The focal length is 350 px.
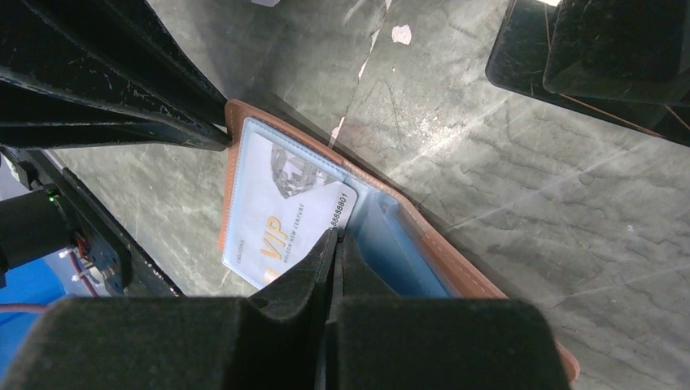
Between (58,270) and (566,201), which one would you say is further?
(58,270)

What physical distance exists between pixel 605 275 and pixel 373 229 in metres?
0.076

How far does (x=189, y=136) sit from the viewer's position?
143 mm

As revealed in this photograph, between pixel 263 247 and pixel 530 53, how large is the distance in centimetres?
14.0

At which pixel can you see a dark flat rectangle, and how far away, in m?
[529,74], 0.091 m

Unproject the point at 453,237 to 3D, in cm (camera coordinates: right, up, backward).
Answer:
(3.7, -1.6, -12.9)

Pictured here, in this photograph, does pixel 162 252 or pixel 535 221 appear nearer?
pixel 535 221

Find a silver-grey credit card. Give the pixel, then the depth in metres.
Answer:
(281, 213), 0.162 metres

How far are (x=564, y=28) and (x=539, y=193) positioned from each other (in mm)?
46

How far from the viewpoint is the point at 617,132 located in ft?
0.297

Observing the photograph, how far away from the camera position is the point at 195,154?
205 millimetres

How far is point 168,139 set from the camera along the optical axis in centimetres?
15.0

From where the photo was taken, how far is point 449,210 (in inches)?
4.94

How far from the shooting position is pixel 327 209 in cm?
14.8

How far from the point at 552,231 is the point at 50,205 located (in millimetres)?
416

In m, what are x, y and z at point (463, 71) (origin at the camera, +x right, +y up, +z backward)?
(0.034, 0.037, -0.106)

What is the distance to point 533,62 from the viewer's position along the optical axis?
9.0 centimetres

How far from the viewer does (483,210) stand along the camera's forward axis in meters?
0.118

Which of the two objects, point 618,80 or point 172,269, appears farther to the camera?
point 172,269
